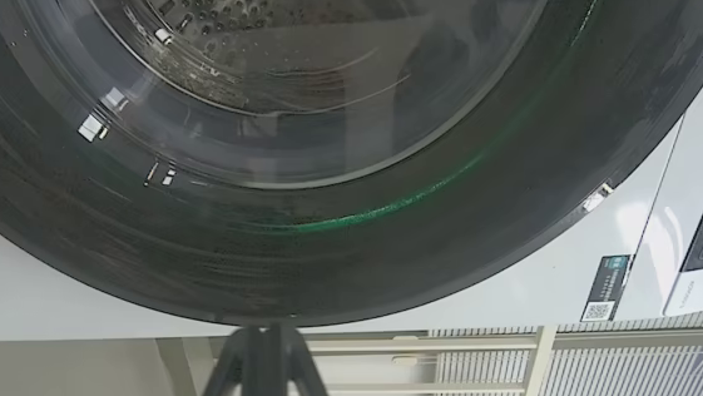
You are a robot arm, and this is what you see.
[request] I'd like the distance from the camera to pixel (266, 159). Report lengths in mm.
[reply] I'd estimate 440 mm.
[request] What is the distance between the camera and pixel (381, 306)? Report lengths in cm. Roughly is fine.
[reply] Estimated at 43 cm.
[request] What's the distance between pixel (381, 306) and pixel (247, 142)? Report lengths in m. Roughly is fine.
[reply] I get 0.15 m.
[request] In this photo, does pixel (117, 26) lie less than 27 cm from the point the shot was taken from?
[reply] no
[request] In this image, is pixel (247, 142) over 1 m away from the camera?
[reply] no
